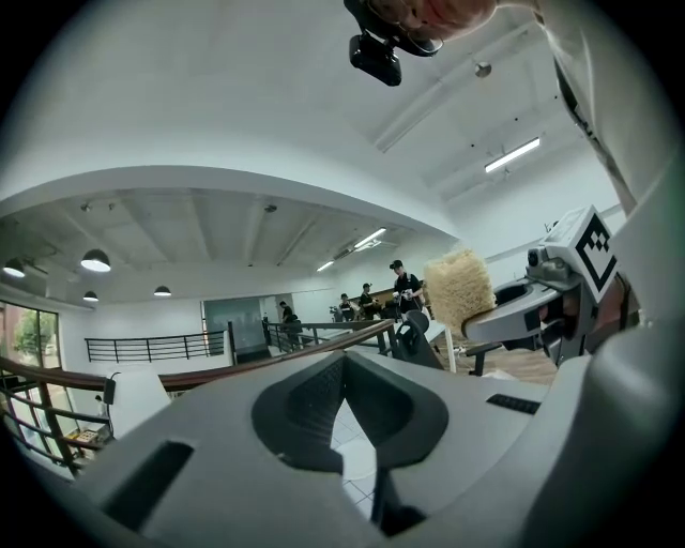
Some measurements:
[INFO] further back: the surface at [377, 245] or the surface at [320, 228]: the surface at [377, 245]
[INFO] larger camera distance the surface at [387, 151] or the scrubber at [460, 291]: the surface at [387, 151]
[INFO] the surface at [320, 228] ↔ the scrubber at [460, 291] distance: 4.19 m
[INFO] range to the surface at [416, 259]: 4.36 m
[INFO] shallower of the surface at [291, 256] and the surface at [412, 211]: the surface at [412, 211]
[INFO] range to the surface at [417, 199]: 2.40 m
